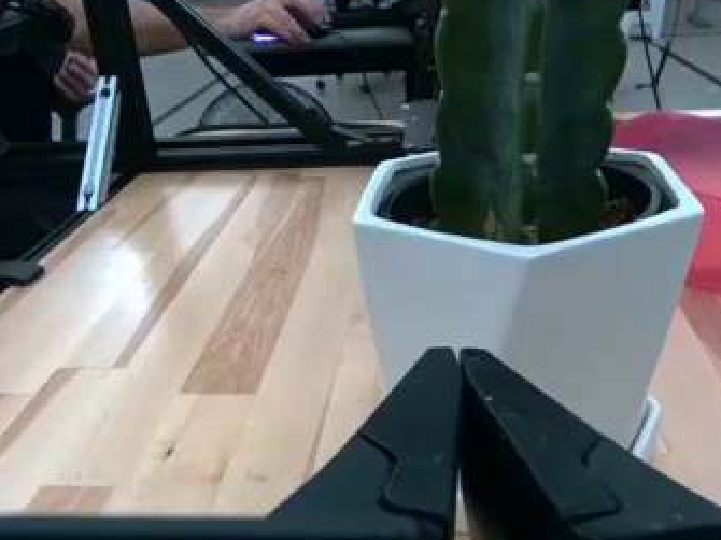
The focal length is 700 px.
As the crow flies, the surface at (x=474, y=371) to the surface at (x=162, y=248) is 54.5 cm.
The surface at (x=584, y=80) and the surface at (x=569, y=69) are 0.9 cm apart.
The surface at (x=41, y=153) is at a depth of 82.8 cm.
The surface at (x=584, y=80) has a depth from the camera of 24.7 cm.
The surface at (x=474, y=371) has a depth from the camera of 9.3 cm.
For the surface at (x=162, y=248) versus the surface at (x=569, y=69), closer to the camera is the surface at (x=569, y=69).
